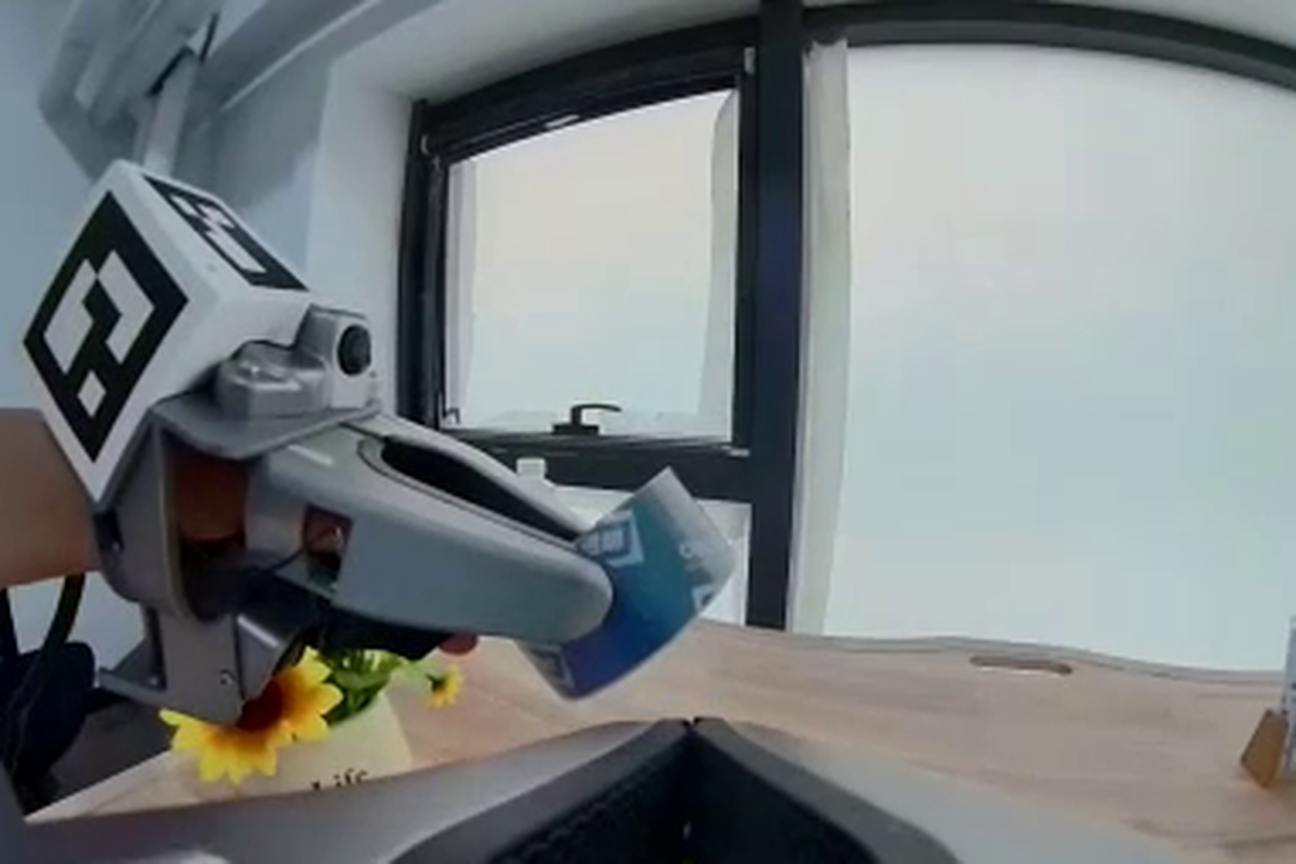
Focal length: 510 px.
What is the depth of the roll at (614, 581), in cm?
15.3
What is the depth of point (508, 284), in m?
1.11
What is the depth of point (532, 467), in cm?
71.5
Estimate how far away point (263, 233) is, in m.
0.94
